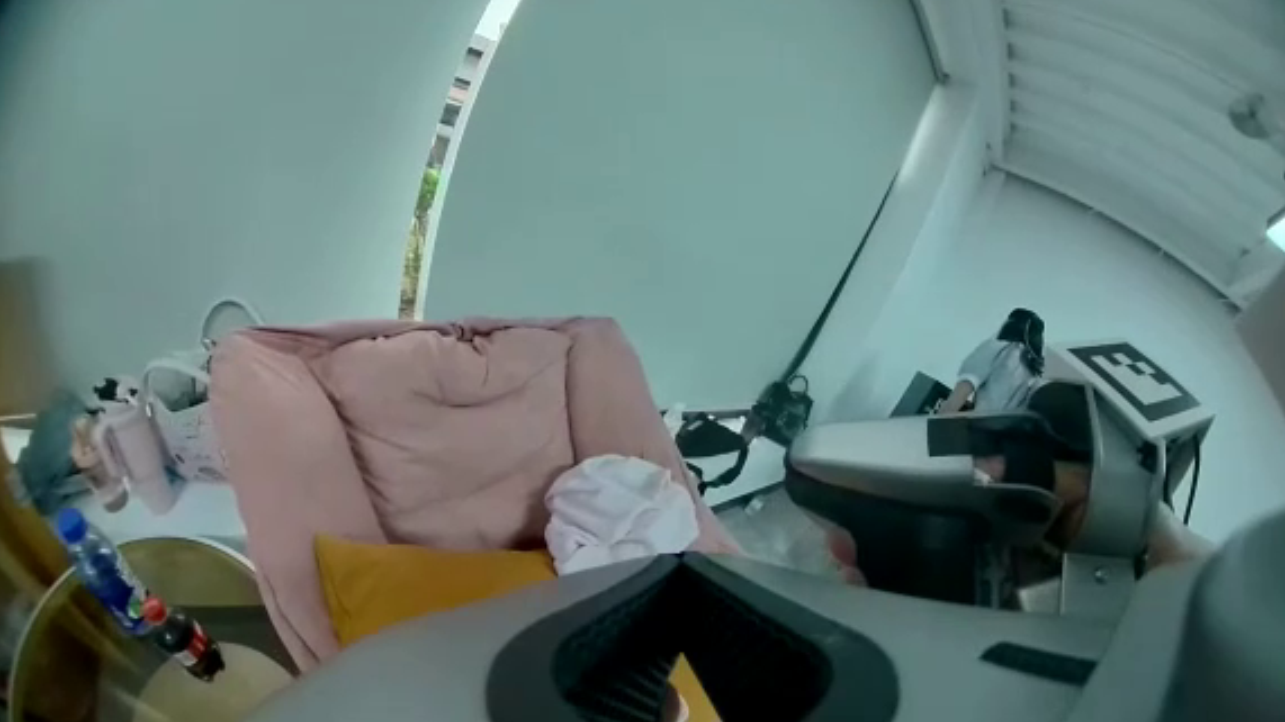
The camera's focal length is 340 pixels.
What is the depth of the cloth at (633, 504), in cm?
52.2
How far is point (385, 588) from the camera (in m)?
0.203
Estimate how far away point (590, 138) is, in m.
0.574
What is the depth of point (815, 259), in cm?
133.3
